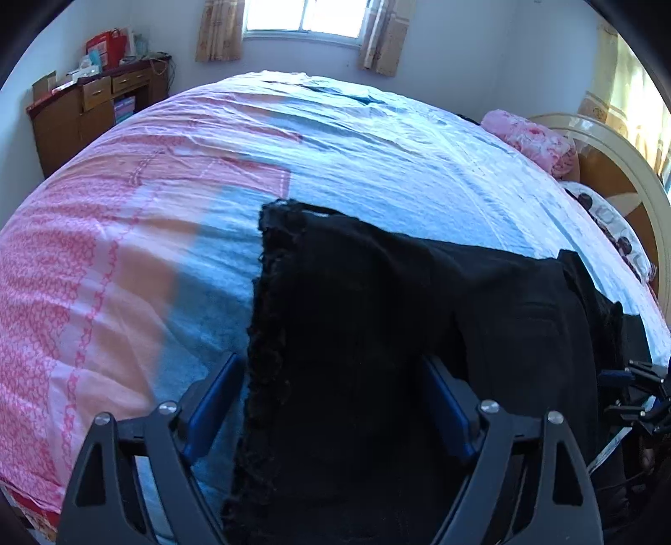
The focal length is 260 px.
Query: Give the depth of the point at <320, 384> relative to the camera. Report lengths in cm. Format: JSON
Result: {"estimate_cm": 9}
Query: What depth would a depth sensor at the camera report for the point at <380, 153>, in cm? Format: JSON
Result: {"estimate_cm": 29}
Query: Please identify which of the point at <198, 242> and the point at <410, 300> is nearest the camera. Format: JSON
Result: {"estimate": "point at <410, 300>"}
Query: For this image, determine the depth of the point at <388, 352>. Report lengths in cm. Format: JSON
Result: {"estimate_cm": 10}
